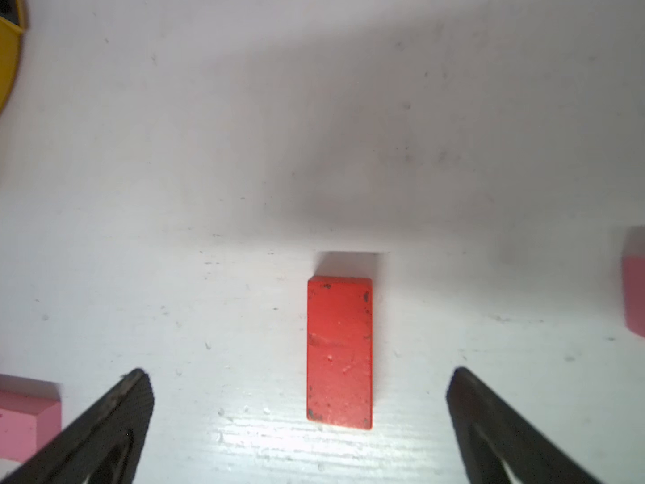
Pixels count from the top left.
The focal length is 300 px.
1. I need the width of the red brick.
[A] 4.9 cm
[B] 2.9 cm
B
